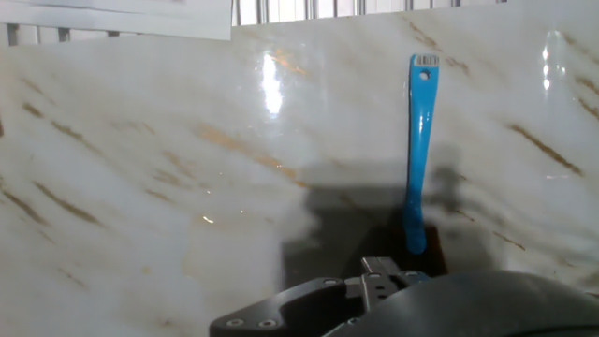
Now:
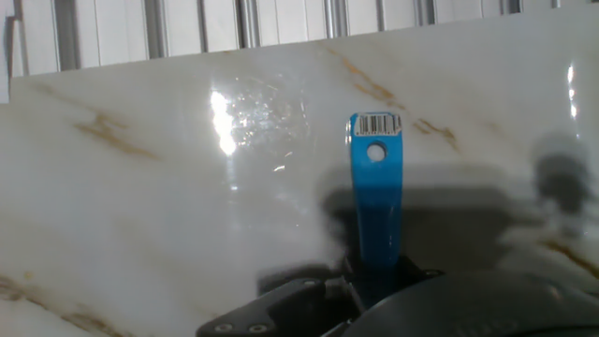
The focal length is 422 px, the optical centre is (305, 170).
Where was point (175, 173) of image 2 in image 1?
[317, 83]
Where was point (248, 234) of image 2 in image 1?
[354, 117]
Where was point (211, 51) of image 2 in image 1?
[339, 16]
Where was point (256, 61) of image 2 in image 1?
[363, 22]
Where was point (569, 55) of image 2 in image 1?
[531, 25]
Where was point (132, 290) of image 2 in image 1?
[292, 145]
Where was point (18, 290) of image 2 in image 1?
[232, 143]
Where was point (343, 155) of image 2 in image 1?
[407, 76]
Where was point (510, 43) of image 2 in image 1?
[500, 17]
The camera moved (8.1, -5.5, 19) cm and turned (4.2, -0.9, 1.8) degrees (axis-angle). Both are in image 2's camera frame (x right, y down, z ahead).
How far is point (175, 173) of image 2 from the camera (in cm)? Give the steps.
In image 1: (317, 83)
Lens distortion: small
With the camera's turn undone = (317, 83) rotated by (-4.2, 0.9, -1.8) degrees = (321, 114)
Disparity in x = 321 − 175 = 146 px
Pixels from centre = 321 − 305 = 16 px
Depth = (focal length × move right − pixels from centre × move ahead) / disparity = (422 × 8.1 − 16 × 19) / 146 = (3418.2 − 304) / 146 = 3114.2 / 146 = 21.3 cm
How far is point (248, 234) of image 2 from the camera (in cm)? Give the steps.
In image 1: (354, 117)
Lens distortion: small
With the camera's turn undone = (354, 117) rotated by (-4.2, 0.9, -1.8) degrees = (359, 147)
Disparity in x = 359 − 248 = 111 px
Pixels from centre = 359 − 305 = 54 px
Depth = (focal length × move right − pixels from centre × move ahead) / disparity = (422 × 8.1 − 54 × 19) / 111 = (3418.2 − 1026) / 111 = 2392.2 / 111 = 21.6 cm
